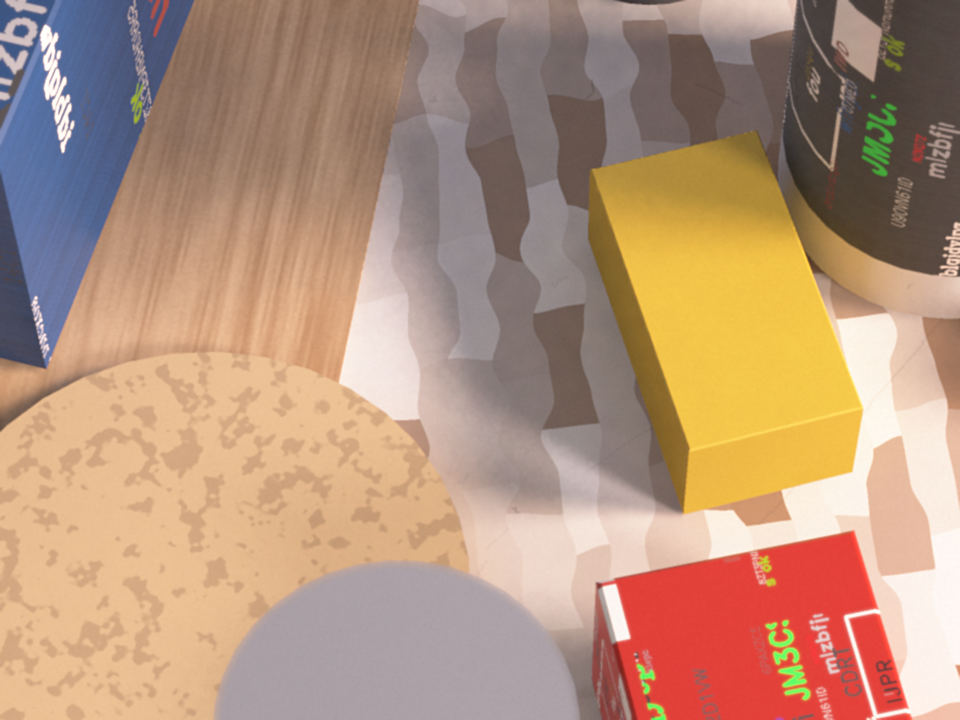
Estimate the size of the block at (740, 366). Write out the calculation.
Real size ~ 6.6 cm
Edges: (666, 152), (783, 489)
Size in pixels = sqrt((783 - 666)**2 + (489 - 152)**2) = 357 px
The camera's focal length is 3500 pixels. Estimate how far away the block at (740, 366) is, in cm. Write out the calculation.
Depth = focal length * real size / size in pixels = 3500 * 6.6 / 357 = 64.7 cm
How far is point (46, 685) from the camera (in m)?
0.615
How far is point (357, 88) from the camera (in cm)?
68.4
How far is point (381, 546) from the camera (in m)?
0.628
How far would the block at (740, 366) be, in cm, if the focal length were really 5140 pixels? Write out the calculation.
Depth = focal length * real size / size in pixels = 5140 * 6.6 / 357 = 95.0 cm
